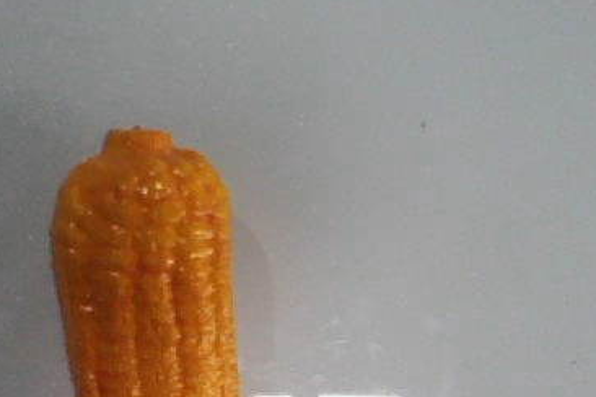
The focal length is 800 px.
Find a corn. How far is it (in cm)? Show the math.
Pixel: (142, 217)
Edges: (78, 393), (239, 384)
Apparent size = sqrt((239 - 78)^2 + (393 - 384)^2) = 161 px
True size: about 4.0 cm
Distance = focal length * true size / apparent size = 800 * 4.0 / 161 = 19.9 cm
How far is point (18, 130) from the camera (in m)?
0.227
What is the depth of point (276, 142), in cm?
22.9
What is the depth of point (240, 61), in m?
0.227
